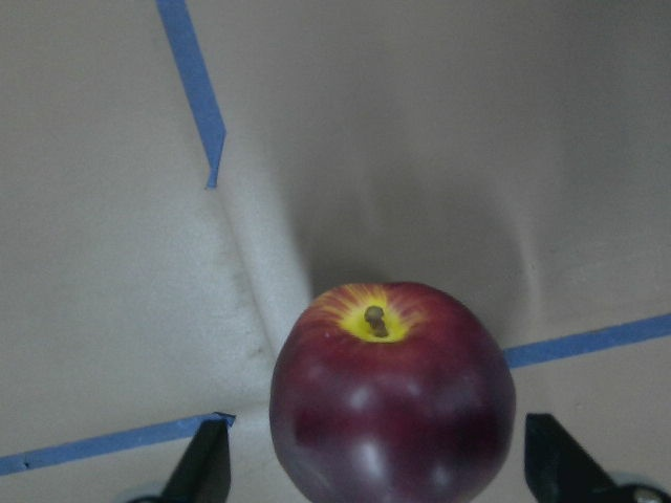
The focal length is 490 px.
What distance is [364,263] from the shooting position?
0.188m

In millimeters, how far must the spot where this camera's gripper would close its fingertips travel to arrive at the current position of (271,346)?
59

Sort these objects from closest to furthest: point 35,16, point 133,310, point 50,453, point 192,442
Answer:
point 192,442
point 35,16
point 133,310
point 50,453

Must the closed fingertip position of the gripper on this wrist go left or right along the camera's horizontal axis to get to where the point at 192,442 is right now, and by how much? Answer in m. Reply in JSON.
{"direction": "left", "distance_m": 0.051}

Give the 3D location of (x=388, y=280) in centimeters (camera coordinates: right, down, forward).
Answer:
(2.0, 1.1, 19.0)

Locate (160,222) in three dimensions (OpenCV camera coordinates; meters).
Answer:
(-0.067, -0.012, 0.186)

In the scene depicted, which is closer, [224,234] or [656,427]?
[224,234]

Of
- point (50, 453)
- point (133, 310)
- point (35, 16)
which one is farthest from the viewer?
point (50, 453)

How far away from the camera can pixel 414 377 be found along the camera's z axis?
0.140 meters

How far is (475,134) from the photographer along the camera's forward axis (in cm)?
17.2

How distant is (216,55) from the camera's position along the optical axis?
0.546 ft

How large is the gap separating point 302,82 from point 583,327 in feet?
0.470

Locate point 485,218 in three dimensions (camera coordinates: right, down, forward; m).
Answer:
(0.055, -0.013, 0.181)

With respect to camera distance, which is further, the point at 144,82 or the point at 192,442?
the point at 144,82

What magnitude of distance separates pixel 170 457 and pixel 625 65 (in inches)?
9.41

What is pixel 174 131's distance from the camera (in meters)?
0.175

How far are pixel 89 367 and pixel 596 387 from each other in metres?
0.213

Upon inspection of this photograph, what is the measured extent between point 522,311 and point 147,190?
152 millimetres

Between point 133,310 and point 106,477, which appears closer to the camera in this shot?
point 133,310

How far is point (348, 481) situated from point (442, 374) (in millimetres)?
40

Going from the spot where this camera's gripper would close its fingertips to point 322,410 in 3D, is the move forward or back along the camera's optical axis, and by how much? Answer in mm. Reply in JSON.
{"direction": "back", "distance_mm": 19}

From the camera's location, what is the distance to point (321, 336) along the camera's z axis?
15.5cm

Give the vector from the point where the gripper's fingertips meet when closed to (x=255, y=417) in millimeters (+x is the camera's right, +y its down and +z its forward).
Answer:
(-48, 14, 51)

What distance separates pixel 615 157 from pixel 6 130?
22.0 cm

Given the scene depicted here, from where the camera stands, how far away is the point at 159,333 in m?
0.200

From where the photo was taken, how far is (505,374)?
0.517ft

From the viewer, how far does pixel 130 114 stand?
174 millimetres
